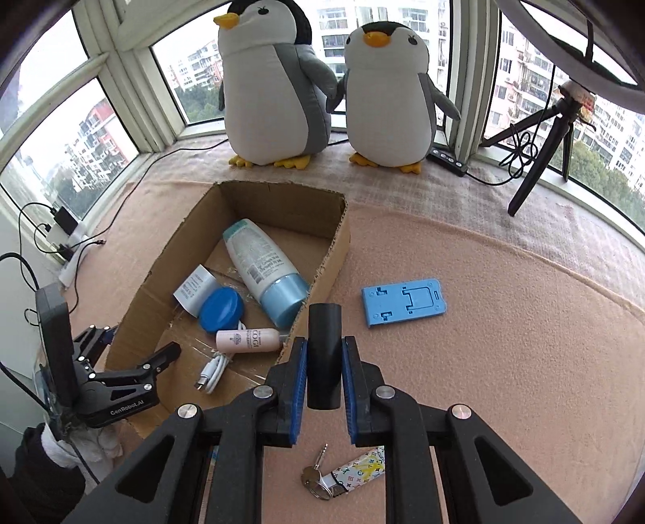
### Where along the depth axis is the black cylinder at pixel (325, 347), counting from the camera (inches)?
~4.4 inches

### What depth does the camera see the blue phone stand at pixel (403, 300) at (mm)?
~217 millimetres

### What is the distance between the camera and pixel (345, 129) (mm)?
~374 millimetres

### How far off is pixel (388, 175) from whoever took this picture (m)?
~0.315 metres

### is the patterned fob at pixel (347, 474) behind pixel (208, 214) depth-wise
no

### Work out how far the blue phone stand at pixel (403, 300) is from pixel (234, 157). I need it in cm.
~36.9 centimetres

